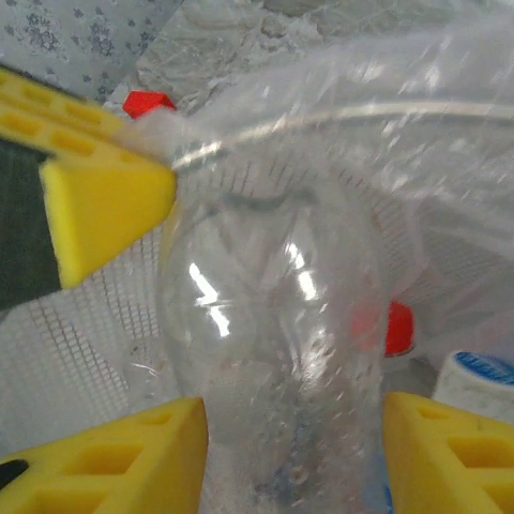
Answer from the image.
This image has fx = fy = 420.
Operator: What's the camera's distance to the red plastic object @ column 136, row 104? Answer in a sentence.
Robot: Along the camera's viewing axis, the red plastic object @ column 136, row 104 is 54 cm out.
